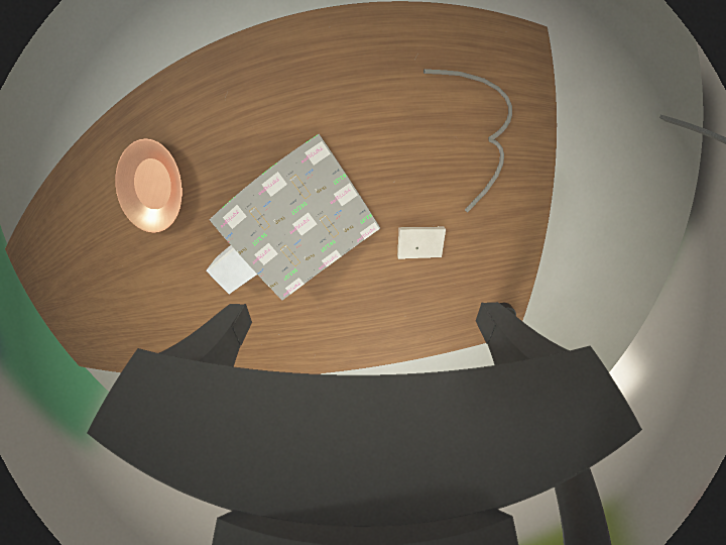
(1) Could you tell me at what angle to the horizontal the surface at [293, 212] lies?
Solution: 15 deg.
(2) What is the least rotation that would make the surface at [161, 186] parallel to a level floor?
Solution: 0 deg.
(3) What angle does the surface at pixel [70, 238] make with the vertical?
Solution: 90 deg.
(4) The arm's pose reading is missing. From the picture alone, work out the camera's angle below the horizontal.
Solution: 57 deg.
